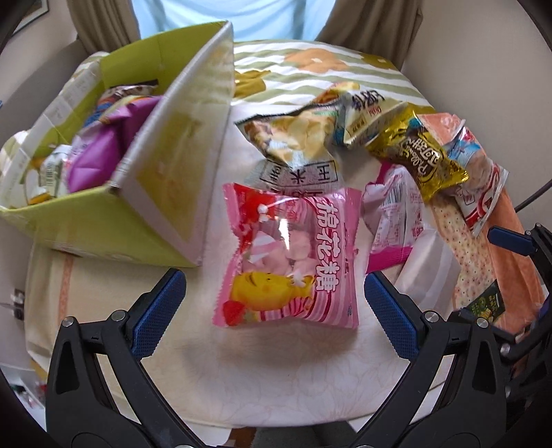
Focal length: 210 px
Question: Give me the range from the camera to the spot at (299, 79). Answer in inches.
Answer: 27.1 in.

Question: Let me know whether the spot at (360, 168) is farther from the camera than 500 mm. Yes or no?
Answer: No.

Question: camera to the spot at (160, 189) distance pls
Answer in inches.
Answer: 3.9 in.

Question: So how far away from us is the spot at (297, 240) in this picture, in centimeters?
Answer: 13.4 cm.

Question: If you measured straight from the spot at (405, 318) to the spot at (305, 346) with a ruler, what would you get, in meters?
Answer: 0.101 m.

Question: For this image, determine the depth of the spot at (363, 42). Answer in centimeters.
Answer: 91.3 cm.

